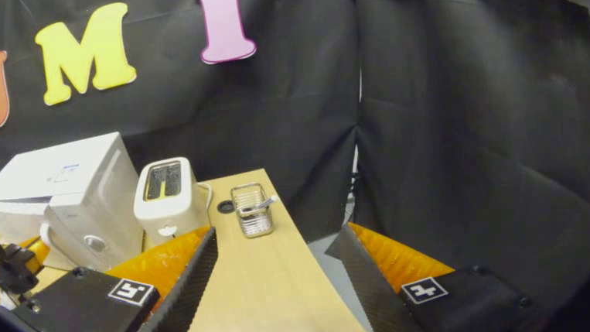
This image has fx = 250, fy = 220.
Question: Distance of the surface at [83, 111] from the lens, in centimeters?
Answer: 57.1

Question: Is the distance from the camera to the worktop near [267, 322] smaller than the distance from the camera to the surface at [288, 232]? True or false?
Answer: True.

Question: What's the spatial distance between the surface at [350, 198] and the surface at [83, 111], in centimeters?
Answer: 131.4

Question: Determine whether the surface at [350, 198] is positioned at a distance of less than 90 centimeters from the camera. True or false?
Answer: False.

